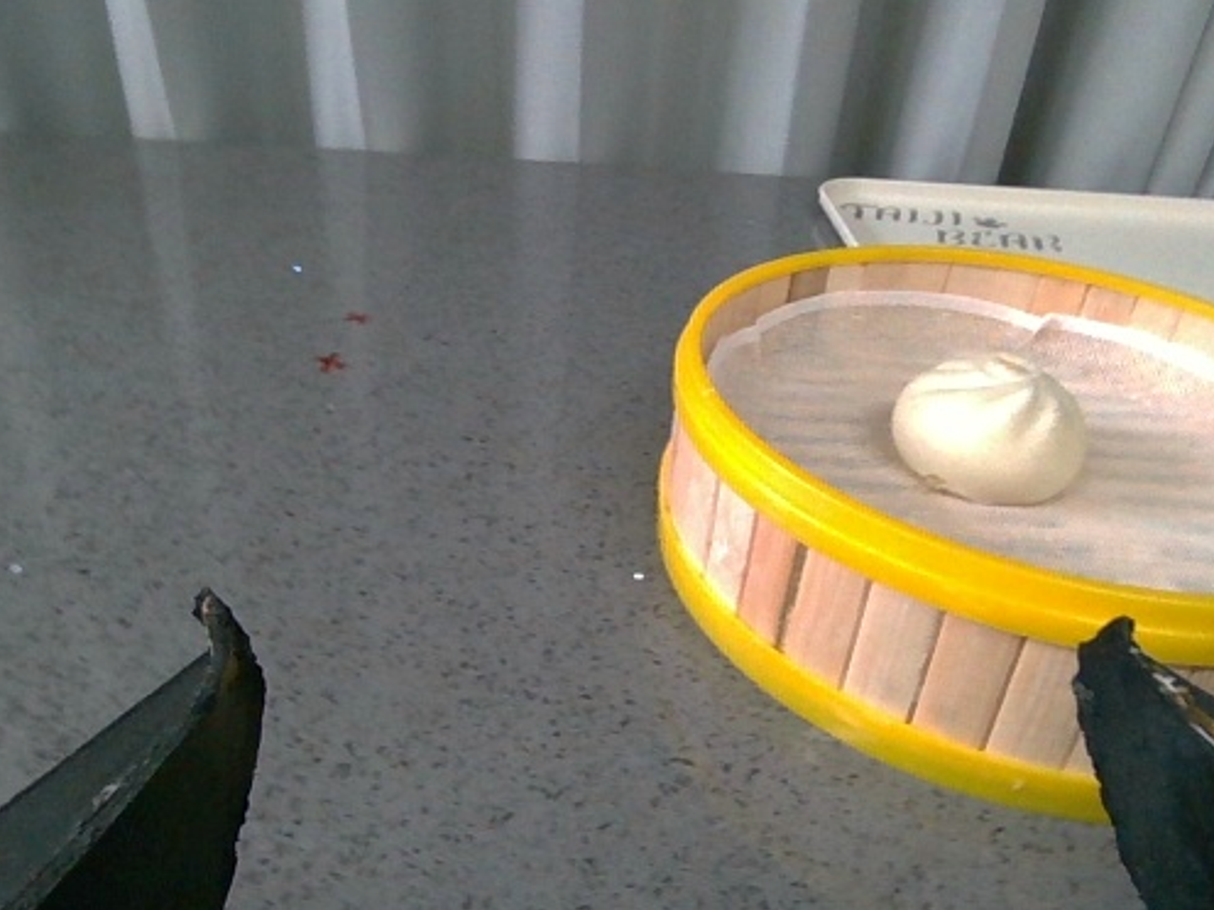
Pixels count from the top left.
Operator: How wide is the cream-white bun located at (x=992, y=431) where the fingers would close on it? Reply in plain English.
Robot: To grasp the cream-white bun located at (x=992, y=431), the gripper must open about 5.7 centimeters.
